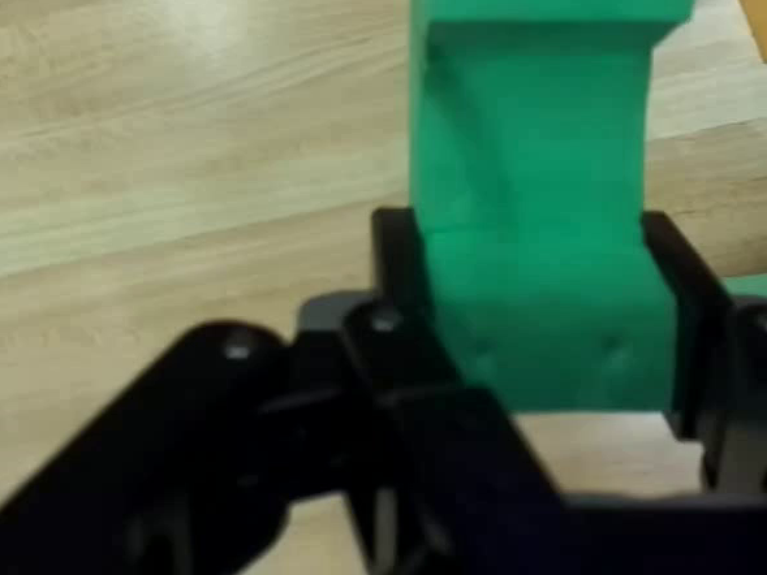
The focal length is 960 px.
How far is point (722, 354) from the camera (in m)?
0.13
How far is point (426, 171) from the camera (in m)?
0.15
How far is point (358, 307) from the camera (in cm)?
12.7
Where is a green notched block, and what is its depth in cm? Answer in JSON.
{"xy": [541, 119], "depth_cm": 15.1}
